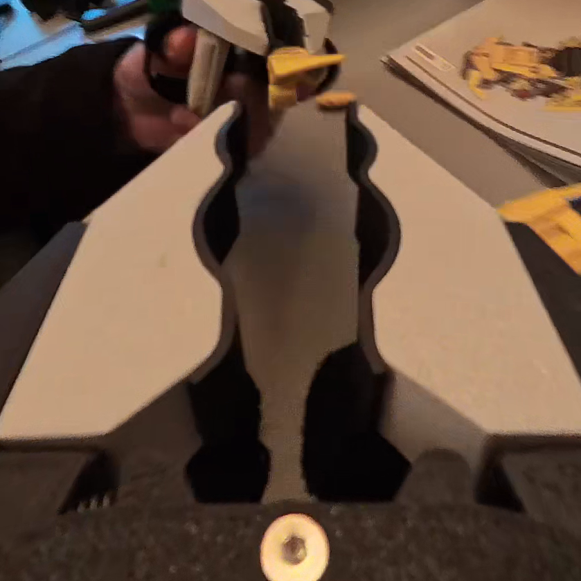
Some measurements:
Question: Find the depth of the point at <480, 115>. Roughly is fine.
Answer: 321 mm

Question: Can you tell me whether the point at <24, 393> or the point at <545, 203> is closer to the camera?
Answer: the point at <24, 393>

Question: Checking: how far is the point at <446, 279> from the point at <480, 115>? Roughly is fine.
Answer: 276 mm

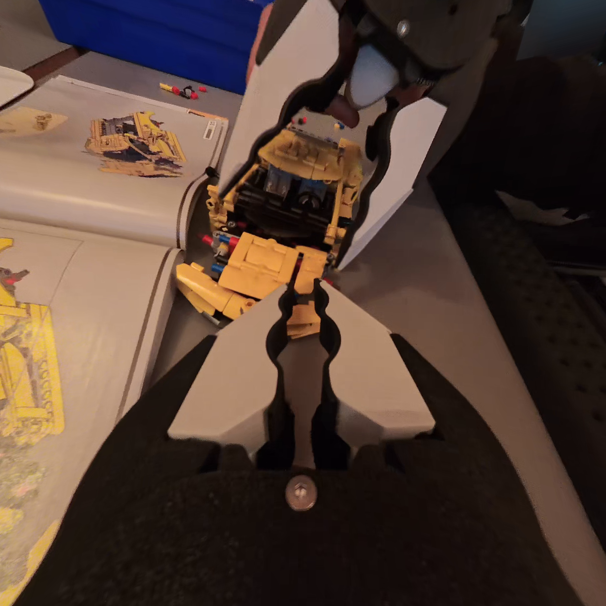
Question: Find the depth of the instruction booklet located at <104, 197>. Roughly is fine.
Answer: 185 mm

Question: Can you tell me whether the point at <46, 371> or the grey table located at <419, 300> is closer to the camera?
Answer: the point at <46, 371>

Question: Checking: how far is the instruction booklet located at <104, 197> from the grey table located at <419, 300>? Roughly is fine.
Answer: 262 mm

